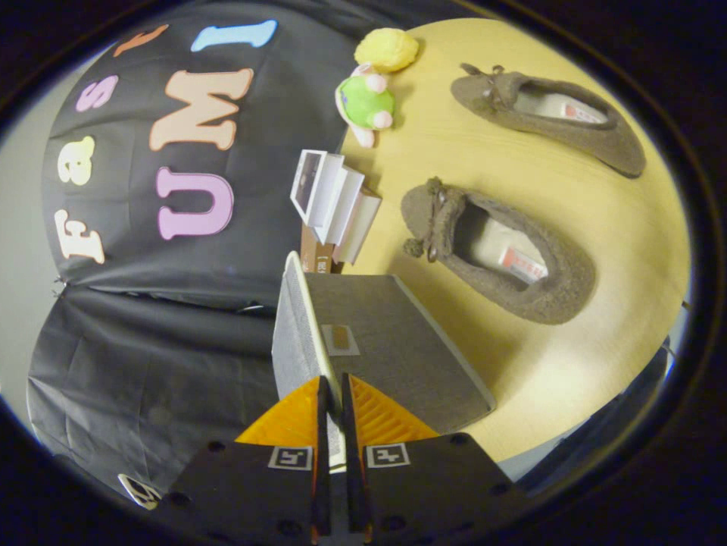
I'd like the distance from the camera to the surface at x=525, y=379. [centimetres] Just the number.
18.6

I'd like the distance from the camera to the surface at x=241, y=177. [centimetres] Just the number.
73.6

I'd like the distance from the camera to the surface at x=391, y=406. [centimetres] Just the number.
10.3

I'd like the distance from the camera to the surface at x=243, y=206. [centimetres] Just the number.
80.6

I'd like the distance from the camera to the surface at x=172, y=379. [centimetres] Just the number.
54.0

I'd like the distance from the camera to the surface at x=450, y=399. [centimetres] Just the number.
17.9

